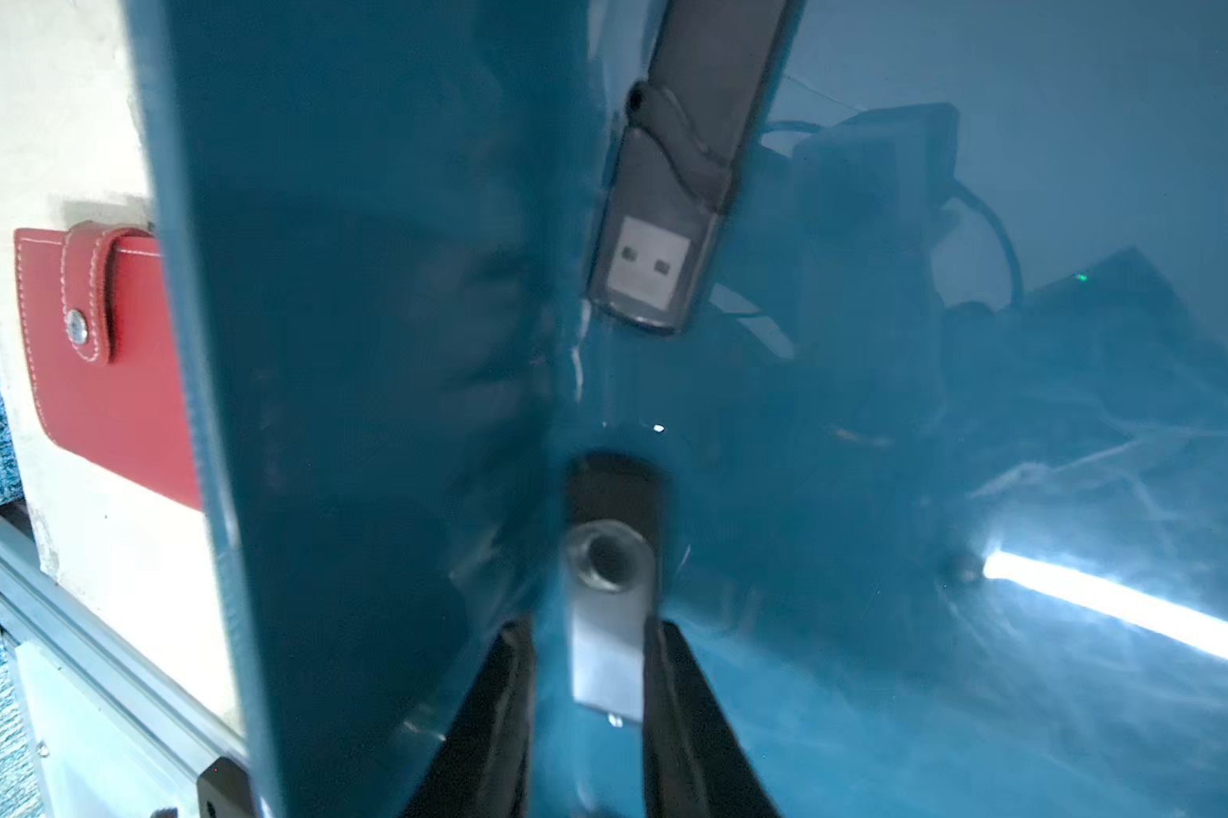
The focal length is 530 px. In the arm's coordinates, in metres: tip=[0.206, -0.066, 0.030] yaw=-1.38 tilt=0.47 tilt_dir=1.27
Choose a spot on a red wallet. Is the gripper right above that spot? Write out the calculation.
Red wallet: at (103, 362)
Spot straight below the gripper: (605, 632)
Gap right in the picture ≈ -0.153 m
Gap up in the picture ≈ 0.033 m
Picture right, in the arm's axes = (cos(yaw), sin(yaw)) = (cos(-1.38), sin(-1.38)) = (0.190, -0.982)
Picture up, in the arm's axes = (-sin(yaw), cos(yaw)) = (0.982, 0.190)
Move = gap right × picture right + gap up × picture up = -0.153 × (0.190, -0.982) + 0.033 × (0.982, 0.190) = (0.003, 0.157) m
Goal = tip + move = (0.206, -0.066) + (0.003, 0.157) = (0.209, 0.091) m
Length of the move = √(0.003² + 0.157²) = 0.157 m
Lined up (within 0.02 m)? 0.157 ≥ 0.02, so no
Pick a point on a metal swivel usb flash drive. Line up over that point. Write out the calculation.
Metal swivel usb flash drive: at (610, 585)
Spot straight below the gripper: (605, 632)
Gap right in the picture ≈ 0.002 m
Gap up in the picture ≈ 0.010 m
Picture right, in the arm's axes = (cos(yaw), sin(yaw)) = (cos(-1.38), sin(-1.38)) = (0.190, -0.982)
Picture up, in the arm's axes = (-sin(yaw), cos(yaw)) = (0.982, 0.190)
Move = gap right × picture right + gap up × picture up = 0.002 × (0.190, -0.982) + 0.010 × (0.982, 0.190) = (0.010, 0.000) m
Goal = tip + move = (0.206, -0.066) + (0.010, 0.000) = (0.216, -0.066) m
Length of the move = √(0.010² + 0.000²) = 0.010 m
Already lined up (within 0.02 m)? 0.010 < 0.02, so yes
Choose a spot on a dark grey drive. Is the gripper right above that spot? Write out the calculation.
Dark grey drive: at (685, 133)
Spot straight below the gripper: (605, 632)
Gap right in the picture ≈ 0.012 m
Gap up in the picture ≈ 0.081 m
Picture right, in the arm's axes = (cos(yaw), sin(yaw)) = (cos(-1.38), sin(-1.38)) = (0.190, -0.982)
Picture up, in the arm's axes = (-sin(yaw), cos(yaw)) = (0.982, 0.190)
Move = gap right × picture right + gap up × picture up = 0.012 × (0.190, -0.982) + 0.081 × (0.982, 0.190) = (0.082, 0.004) m
Goal = tip + move = (0.206, -0.066) + (0.082, 0.004) = (0.288, -0.062) m
Length of the move = √(0.082² + 0.004²) = 0.082 m
Lined up (within 0.02 m)? 0.082 ≥ 0.02, so no
